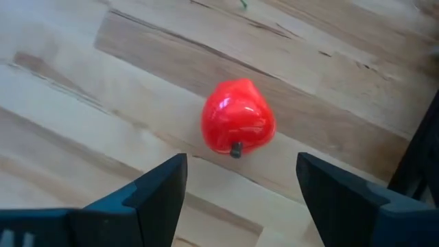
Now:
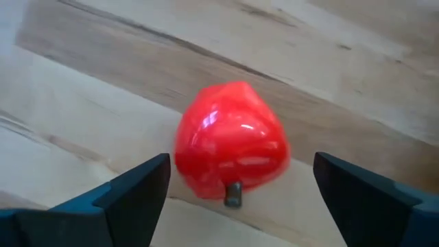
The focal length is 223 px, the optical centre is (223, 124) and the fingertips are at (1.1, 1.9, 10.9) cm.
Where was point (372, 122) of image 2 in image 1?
[343, 111]
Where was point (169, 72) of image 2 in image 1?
[198, 69]
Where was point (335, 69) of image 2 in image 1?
[318, 71]
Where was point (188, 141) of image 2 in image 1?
[210, 116]
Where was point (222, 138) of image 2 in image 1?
[231, 115]
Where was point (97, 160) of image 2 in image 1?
[146, 128]
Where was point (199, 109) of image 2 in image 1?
[218, 96]
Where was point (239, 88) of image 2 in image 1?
[245, 83]
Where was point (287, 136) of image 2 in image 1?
[276, 117]
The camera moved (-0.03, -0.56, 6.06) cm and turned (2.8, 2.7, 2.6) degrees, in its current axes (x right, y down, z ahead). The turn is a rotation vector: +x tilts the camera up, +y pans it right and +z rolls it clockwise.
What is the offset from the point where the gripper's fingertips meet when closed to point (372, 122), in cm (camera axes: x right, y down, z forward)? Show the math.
Match in image 1: (343, 111)
Lens distortion: small
Corrected for the turn = (343, 111) rotated by (-2.8, -2.7, -2.6) degrees = (329, 117)
Disparity in x = 329 - 372 = -43 px
Pixels from centre = 329 - 223 = 106 px
Depth = (focal length * move right - pixels from centre * move ahead) / disparity = (223 * (-0.03) - 106 * 6.06) / (-43) = (-6.69 - 642.36) / (-43) = -649.05 / (-43) = 15.1 cm
Right of the camera = (x - centre x) * depth / focal length = (372 - 223) * 15.1 / 223 = 10.1 cm
Down from the camera = (y - centre y) * depth / focal length = (122 - 124) * 15.1 / 223 = -0.1 cm
Offset = (right, down, depth) - fingertips = (10.1, -0.1, 15.1) - (1.1, 1.9, 10.9) = (9.0, -2.0, 4.2) cm
Between the fingers? no
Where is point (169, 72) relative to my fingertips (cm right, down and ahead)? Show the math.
Match in image 1: (198, 69)
Lens distortion: small
Corrected for the turn = (198, 69) rotated by (-2.8, -2.7, -2.6) degrees = (185, 82)
Disparity in x = 185 - 169 = 16 px
Pixels from centre = 185 - 223 = -38 px
Depth = (focal length * move right - pixels from centre * move ahead) / disparity = (223 * (-0.03) - (-38) * 6.06) / 16 = (-6.69 - (-230.28)) / 16 = 223.59 / 16 = 14.0 cm
Right of the camera = (x - centre x) * depth / focal length = (169 - 223) * 14.0 / 223 = -3.4 cm
Down from the camera = (y - centre y) * depth / focal length = (72 - 124) * 14.0 / 223 = -3.3 cm
Offset = (right, down, depth) - fingertips = (-3.4, -3.3, 14.0) - (1.1, 1.9, 10.9) = (-4.5, -5.2, 3.1) cm
Between the fingers? no
